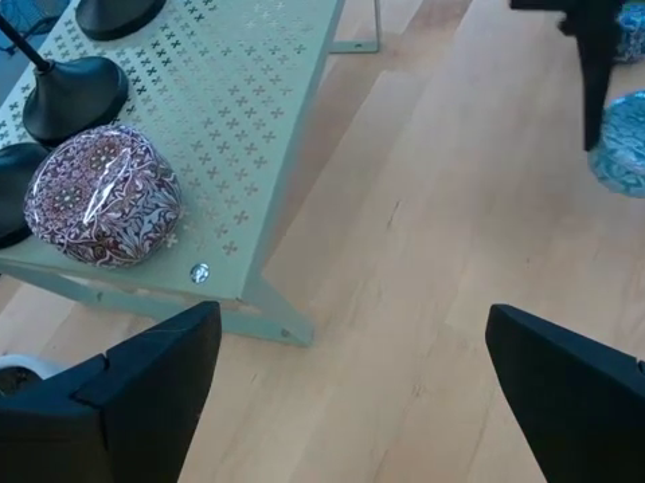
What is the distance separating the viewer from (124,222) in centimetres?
17.7

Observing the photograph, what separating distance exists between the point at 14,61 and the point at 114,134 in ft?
8.634

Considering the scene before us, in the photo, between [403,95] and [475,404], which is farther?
[403,95]

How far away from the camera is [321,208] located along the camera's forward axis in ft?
1.203

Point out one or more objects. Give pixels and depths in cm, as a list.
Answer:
- pink patterned dome [104, 195]: 17.8 cm

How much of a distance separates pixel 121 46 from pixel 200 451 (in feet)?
0.935

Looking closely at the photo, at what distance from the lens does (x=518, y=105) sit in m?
0.373

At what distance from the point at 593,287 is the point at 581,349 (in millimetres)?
254

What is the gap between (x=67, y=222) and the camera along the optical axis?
0.175 meters

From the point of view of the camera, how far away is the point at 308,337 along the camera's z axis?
0.306 metres

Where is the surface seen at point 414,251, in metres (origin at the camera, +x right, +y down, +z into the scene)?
(0.070, 0.008, 0.333)

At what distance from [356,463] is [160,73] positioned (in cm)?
27.8

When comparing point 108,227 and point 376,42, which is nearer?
point 108,227

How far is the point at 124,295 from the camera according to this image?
1.198 feet

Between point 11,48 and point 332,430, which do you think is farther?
point 11,48

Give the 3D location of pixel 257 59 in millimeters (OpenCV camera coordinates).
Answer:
(-39, -108, 259)

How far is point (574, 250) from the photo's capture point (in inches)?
12.14

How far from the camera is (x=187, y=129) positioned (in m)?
0.246
